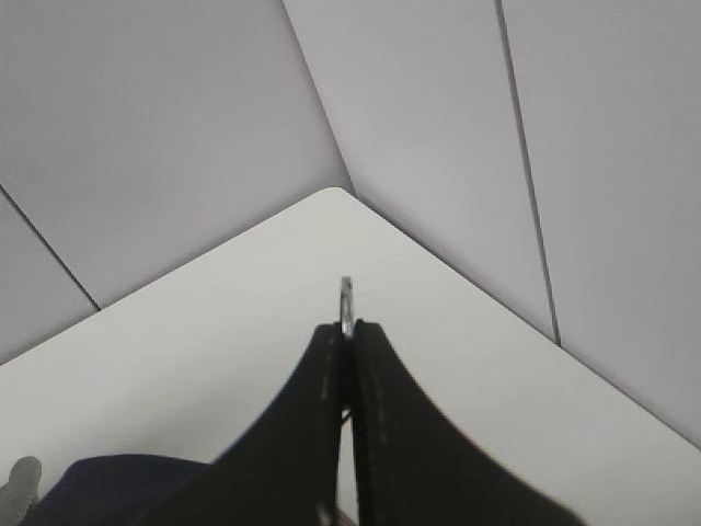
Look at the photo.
The camera depth at the spot at pixel column 312, row 141 is 71.4 cm.
The depth of the spot at pixel column 108, row 349 is 58.9 cm.
The camera's distance to the spot at pixel column 448, row 218 comes out to 48.1 cm.
As for the spot at pixel column 118, row 379 and the spot at pixel column 330, row 104, the farther away is the spot at pixel column 330, row 104.
Along the optical axis, the spot at pixel column 564, row 76 is offset behind the spot at pixel column 659, row 92 by 4.5 cm.
Taking depth into account, the spot at pixel column 564, row 76 and the spot at pixel column 108, row 349 are 53.1 cm apart.
The distance separating the spot at pixel column 118, row 379 and the spot at pixel column 448, row 218 is roughly 35.9 cm.
